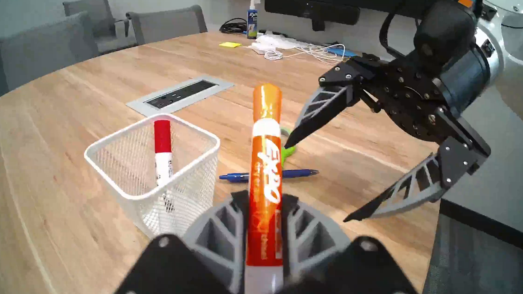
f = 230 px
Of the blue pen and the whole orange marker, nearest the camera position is the whole orange marker.
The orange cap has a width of 2cm.
